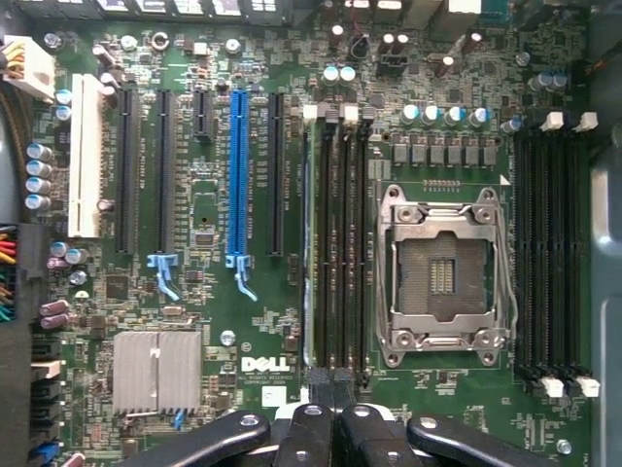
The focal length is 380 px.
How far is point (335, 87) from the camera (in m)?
0.224
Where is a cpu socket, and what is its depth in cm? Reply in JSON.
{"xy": [446, 278], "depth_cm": 22.2}
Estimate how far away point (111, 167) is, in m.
0.216
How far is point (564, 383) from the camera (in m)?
0.212
